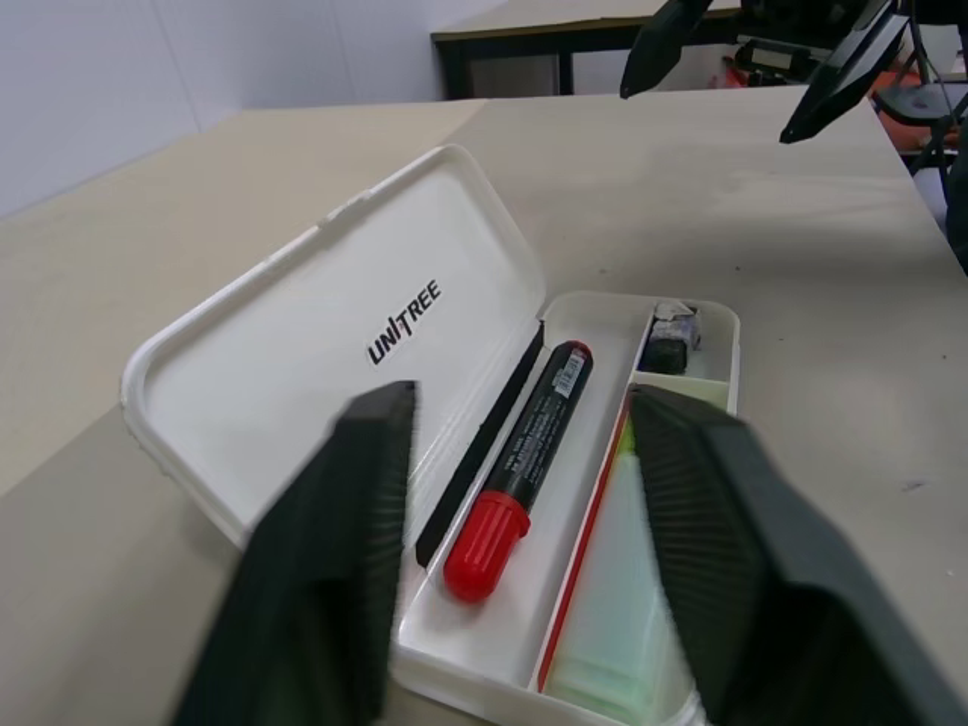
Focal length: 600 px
How broad is the red marker at [499, 522]?
The width across the red marker at [499, 522] works out to 1.7 cm.

Give me the depth of the red marker at [499, 522].
The red marker at [499, 522] lies at roughly 19.8 cm from the camera.

